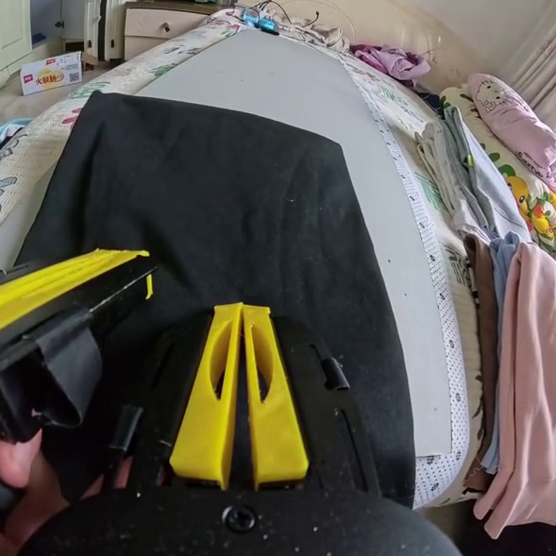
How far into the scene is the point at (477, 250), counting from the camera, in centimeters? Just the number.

36.5

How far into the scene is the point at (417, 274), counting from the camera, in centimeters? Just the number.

29.4

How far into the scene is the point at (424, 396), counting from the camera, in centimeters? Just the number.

20.6

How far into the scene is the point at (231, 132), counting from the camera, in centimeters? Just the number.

23.3

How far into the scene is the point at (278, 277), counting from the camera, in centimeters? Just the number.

18.3

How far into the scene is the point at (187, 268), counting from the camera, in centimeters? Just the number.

15.7

